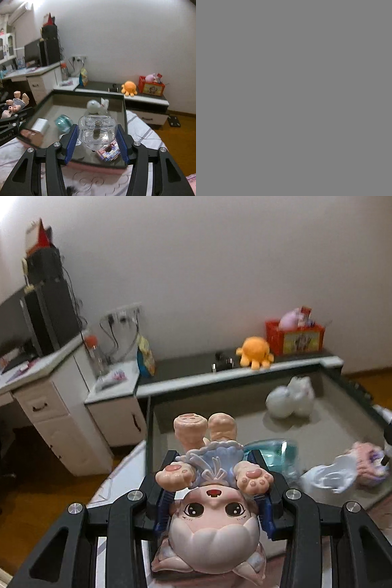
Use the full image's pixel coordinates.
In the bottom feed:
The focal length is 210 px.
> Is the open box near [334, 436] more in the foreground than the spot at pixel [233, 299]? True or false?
True.
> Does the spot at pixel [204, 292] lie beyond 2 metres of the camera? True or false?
False.
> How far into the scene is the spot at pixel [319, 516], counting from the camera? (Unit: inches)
2.2 inches.
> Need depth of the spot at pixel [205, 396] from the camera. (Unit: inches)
11.5 inches.
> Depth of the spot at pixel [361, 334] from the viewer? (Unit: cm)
125.9 centimetres.
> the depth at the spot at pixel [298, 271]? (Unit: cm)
102.7 centimetres.
